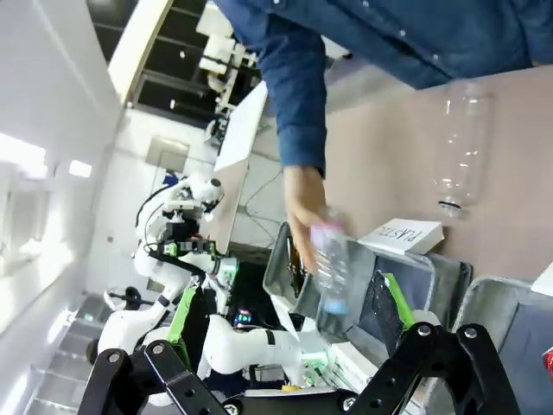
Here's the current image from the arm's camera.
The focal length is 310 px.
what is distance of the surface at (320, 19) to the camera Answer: About 45.2 cm
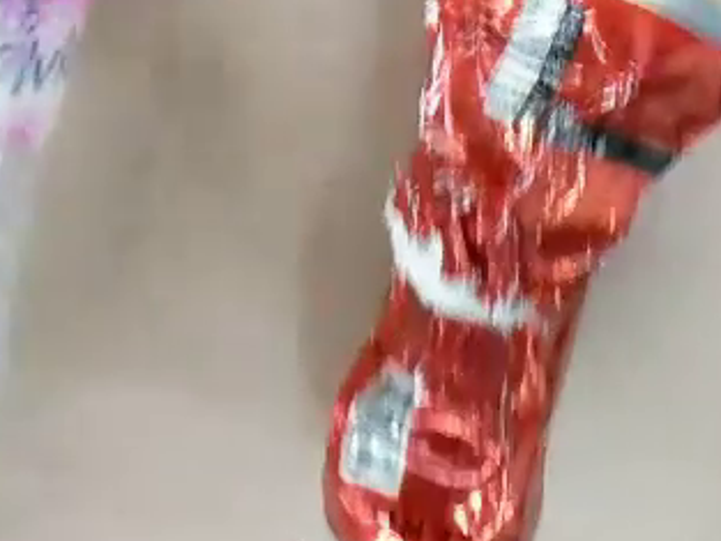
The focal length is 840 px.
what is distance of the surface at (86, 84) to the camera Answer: About 17.0 cm
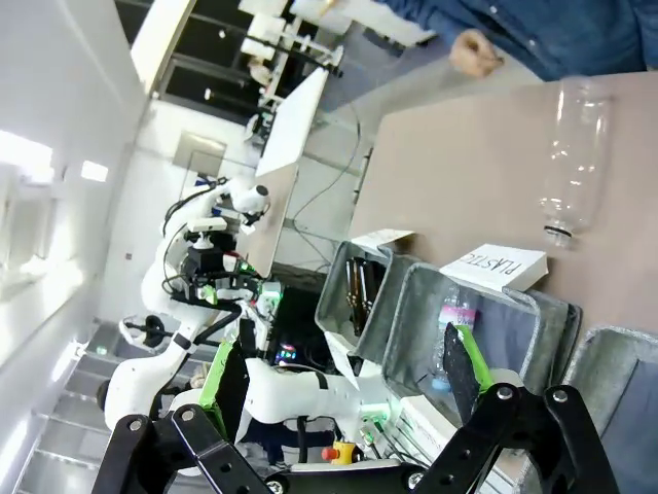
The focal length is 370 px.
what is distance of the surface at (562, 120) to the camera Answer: About 47.5 cm
